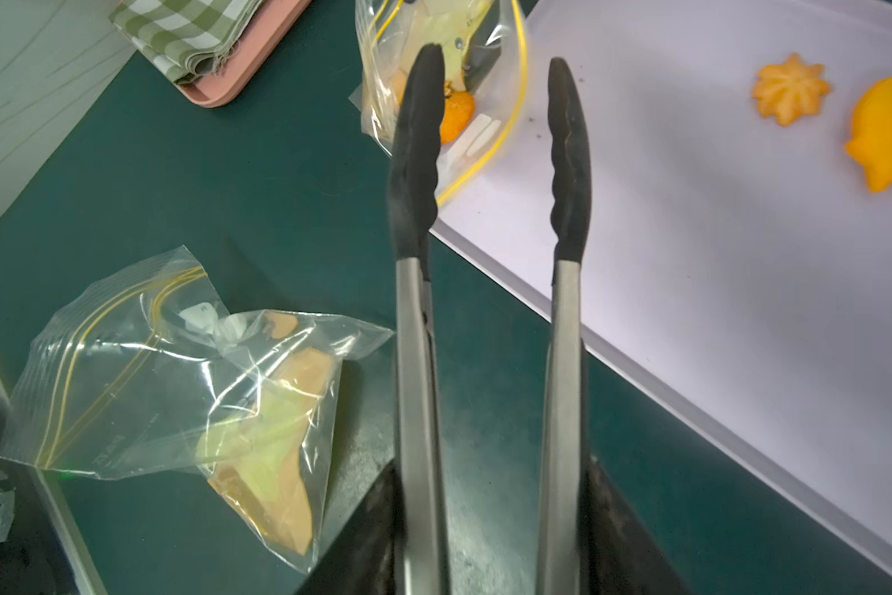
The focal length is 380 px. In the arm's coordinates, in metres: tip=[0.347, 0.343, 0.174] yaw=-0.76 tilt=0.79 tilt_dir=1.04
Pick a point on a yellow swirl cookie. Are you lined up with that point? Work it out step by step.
Yellow swirl cookie: pixel (788, 90)
Going straight down, the gripper lands at: (490, 487)
Offset right in the picture ≈ 0.162 m
Offset up in the picture ≈ 0.194 m
Picture right, in the arm's axes = (cos(yaw), sin(yaw)) = (cos(-0.76), sin(-0.76)) = (0.725, -0.689)
Picture up, in the arm's axes = (-sin(yaw), cos(yaw)) = (0.689, 0.725)
Move = offset right · picture right + offset up · picture up = 0.162 · (0.725, -0.689) + 0.194 · (0.689, 0.725) = (0.251, 0.029) m
New position = tip + move = (0.347, 0.343) + (0.251, 0.029) = (0.598, 0.372) m
Length of the move = √(0.251² + 0.029²) = 0.253 m
Lined up (within 0.02 m)? 0.253 ≥ 0.02, so no
